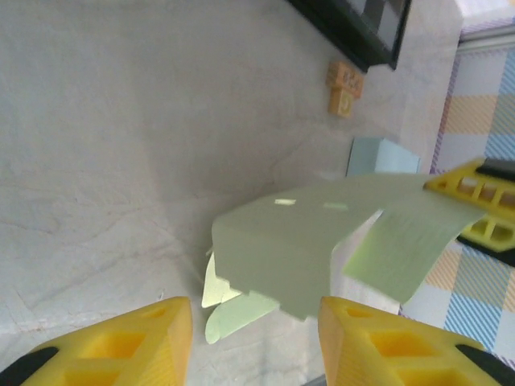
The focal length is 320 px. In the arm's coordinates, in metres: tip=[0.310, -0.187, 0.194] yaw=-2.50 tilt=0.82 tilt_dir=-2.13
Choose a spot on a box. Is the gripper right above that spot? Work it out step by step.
Box: at (282, 245)
Spot straight below the gripper: (73, 213)
Error right in the picture ~ 0.067 m
Error up in the picture ~ -0.009 m
Picture right, in the arm's axes = (cos(yaw), sin(yaw)) = (cos(-2.50), sin(-2.50)) = (-0.801, -0.598)
Picture up, in the arm's axes = (-sin(yaw), cos(yaw)) = (0.598, -0.801)
Move = error right * picture right + error up * picture up = 0.067 * (-0.801, -0.598) + (-0.009) * (0.598, -0.801) = (-0.059, -0.033) m
Target = tip + move = (0.310, -0.187) + (-0.059, -0.033) = (0.251, -0.220) m
Distance to move = sqrt((-0.059)**2 + (-0.033)**2) = 0.068 m
Lined up (within 0.02 m)? 0.068 >= 0.02, so no
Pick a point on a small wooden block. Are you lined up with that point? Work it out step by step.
Small wooden block: at (344, 87)
Spot straight below the gripper: (73, 213)
Error right in the picture ~ 0.302 m
Error up in the picture ~ 0.109 m
Picture right, in the arm's axes = (cos(yaw), sin(yaw)) = (cos(-2.50), sin(-2.50)) = (-0.801, -0.598)
Picture up, in the arm's axes = (-sin(yaw), cos(yaw)) = (0.598, -0.801)
Move = error right * picture right + error up * picture up = 0.302 * (-0.801, -0.598) + 0.109 * (0.598, -0.801) = (-0.177, -0.268) m
Target = tip + move = (0.310, -0.187) + (-0.177, -0.268) = (0.133, -0.455) m
Distance to move = sqrt((-0.177)**2 + (-0.268)**2) = 0.321 m
Lined up (within 0.02 m)? 0.321 >= 0.02, so no
